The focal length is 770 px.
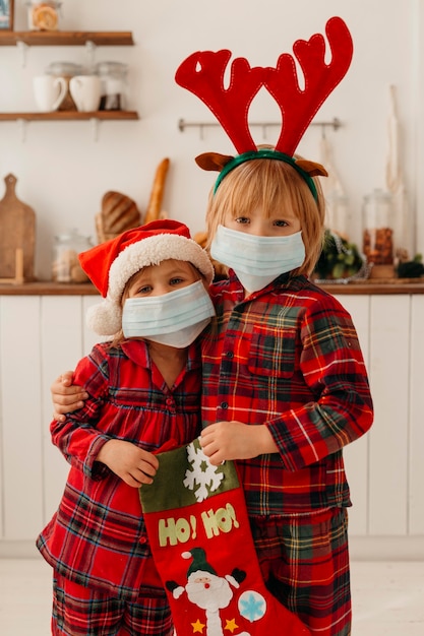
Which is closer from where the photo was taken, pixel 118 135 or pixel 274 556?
pixel 274 556

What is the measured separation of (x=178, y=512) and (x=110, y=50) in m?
2.08

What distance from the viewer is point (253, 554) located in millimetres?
1223

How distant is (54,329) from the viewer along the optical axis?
8.29ft

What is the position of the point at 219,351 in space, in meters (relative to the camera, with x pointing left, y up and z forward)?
(-0.01, -0.06, 1.30)

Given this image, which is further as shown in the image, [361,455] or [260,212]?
[361,455]

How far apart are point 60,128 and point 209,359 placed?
1.84 m

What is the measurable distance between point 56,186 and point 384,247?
1.24 meters

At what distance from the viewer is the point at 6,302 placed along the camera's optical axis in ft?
8.30

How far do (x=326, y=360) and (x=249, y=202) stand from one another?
0.91 feet

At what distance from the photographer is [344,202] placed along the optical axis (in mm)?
2795

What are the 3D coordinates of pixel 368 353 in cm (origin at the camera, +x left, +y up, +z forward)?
(-51, -11, 249)

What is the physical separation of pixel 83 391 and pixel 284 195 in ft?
1.56

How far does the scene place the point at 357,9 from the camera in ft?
9.14

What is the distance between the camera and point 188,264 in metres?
1.32

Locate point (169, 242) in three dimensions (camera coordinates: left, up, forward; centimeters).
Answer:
(7, 13, 128)

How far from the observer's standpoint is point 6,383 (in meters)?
2.54

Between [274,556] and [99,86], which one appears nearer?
[274,556]

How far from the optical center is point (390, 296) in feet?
8.11

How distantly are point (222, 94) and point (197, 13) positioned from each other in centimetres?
169

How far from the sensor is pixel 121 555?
128 centimetres
